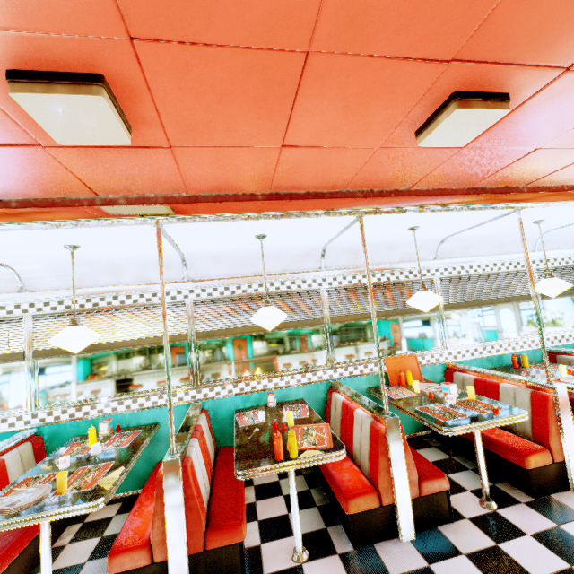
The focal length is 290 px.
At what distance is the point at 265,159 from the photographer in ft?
6.36

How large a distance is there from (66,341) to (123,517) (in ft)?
7.57

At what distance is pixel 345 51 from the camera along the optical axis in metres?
1.19

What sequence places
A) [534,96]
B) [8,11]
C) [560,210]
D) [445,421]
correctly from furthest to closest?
[560,210] > [445,421] > [534,96] > [8,11]

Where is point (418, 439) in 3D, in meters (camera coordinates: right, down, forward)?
(2.05, 2.38, 4.48)

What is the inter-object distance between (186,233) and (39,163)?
4.43ft

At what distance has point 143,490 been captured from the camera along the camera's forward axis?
10.1ft

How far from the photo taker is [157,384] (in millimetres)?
3949

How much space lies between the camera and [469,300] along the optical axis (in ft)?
16.1

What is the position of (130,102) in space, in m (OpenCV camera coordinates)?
(-0.73, -0.86, 1.34)

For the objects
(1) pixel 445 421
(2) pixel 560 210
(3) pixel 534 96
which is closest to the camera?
(3) pixel 534 96

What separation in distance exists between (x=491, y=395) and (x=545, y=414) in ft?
2.23

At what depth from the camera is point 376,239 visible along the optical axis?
13.9 ft

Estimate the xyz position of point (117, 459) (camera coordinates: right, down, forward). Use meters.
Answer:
(-1.70, 1.73, 2.87)

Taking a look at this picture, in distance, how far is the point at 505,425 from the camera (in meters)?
3.57

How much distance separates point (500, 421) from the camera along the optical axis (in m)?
2.87

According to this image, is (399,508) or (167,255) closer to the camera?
(399,508)

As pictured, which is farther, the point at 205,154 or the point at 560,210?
the point at 560,210

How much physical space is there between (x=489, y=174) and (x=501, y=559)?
325 centimetres

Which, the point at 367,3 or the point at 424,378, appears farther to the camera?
the point at 424,378

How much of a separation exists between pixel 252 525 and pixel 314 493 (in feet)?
2.65

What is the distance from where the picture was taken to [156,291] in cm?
402

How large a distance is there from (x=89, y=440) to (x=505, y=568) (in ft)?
13.5
